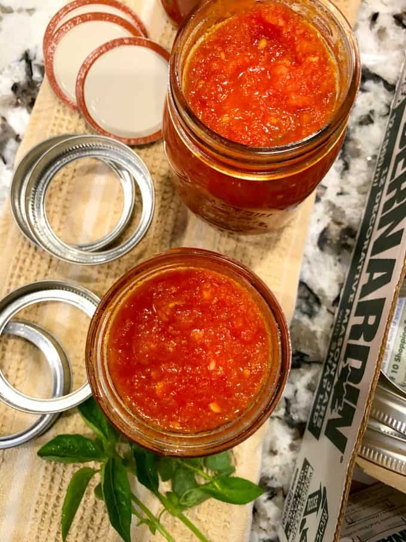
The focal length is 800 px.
(1) The canning lid at (57,164) less wide than 0.15 metres?
Solution: yes
(2) Please give distance of the canning lid at (57,164) from the jar filled with tomato sauce at (188,354).
Solution: 0.120 metres
(3) For a two-finger grasp, how wide is the glass mason jar at (184,438)?
Solution: 0.085 metres
(4) check: width of the jar filled with tomato sauce at (188,354) < 0.21 metres?
Solution: yes
